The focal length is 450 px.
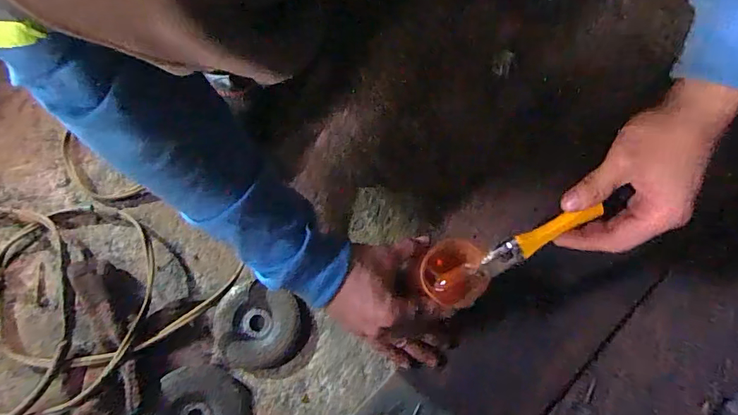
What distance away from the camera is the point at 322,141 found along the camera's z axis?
19.75 inches

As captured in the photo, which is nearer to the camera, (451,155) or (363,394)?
(363,394)

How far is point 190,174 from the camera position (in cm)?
32.8

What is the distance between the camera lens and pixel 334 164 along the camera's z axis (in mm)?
497

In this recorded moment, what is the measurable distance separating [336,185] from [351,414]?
23.3 centimetres

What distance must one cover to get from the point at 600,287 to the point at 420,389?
218mm

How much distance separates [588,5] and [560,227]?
0.302m

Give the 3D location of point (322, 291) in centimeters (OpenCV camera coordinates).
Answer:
(-3.9, 7.1, 37.5)

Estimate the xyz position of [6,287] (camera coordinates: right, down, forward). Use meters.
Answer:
(-0.375, 0.083, 0.464)

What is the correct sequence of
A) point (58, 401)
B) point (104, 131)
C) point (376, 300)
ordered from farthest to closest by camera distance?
point (58, 401) > point (376, 300) > point (104, 131)

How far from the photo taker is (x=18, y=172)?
494 millimetres

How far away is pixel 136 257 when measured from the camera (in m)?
0.470

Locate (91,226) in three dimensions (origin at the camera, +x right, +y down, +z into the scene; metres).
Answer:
(-0.295, 0.021, 0.477)

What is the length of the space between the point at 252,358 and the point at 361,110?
0.286 metres

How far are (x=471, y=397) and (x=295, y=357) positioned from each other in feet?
0.580

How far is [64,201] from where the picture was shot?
0.483m

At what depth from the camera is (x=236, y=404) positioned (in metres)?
0.436

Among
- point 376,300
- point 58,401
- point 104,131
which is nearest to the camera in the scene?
point 104,131

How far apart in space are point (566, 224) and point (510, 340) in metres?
0.159

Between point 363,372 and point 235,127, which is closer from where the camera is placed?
point 235,127

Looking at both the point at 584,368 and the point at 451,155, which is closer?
the point at 584,368

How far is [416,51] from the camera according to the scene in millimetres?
502

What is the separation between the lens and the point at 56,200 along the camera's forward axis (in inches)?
19.07
